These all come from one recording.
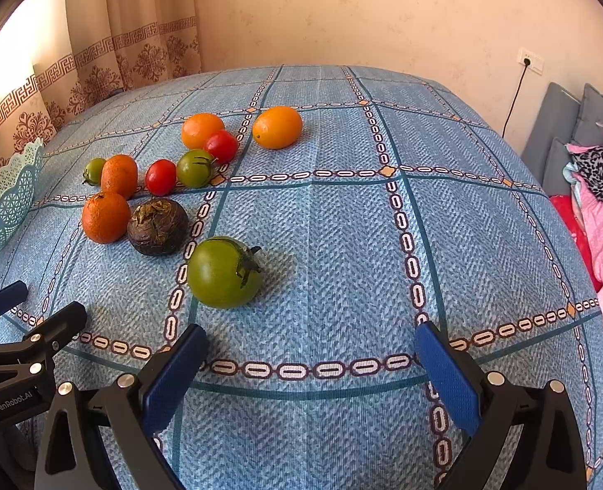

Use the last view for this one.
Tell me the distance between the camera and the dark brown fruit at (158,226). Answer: Approximately 13.0 cm.
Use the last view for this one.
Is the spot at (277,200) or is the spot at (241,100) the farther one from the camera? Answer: The spot at (241,100).
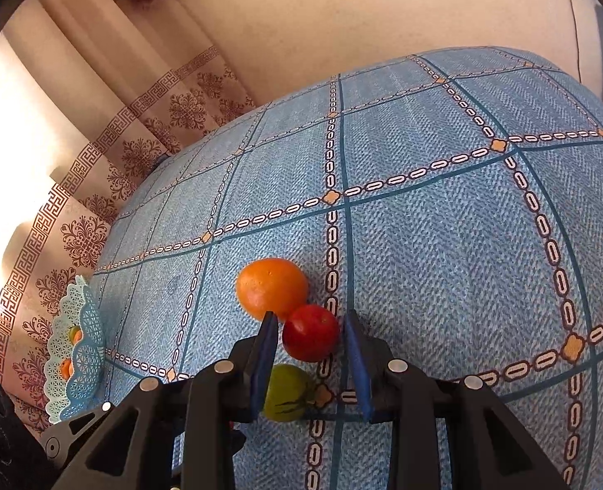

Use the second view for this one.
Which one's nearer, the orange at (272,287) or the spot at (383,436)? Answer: The spot at (383,436).
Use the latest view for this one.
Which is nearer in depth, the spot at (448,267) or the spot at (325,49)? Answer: The spot at (448,267).
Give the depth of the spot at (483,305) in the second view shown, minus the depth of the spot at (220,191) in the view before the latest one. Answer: -8.0 cm.
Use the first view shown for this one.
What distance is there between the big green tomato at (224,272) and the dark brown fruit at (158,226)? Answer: Approximately 6.3 cm.
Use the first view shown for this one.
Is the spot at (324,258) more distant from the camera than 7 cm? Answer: Yes.
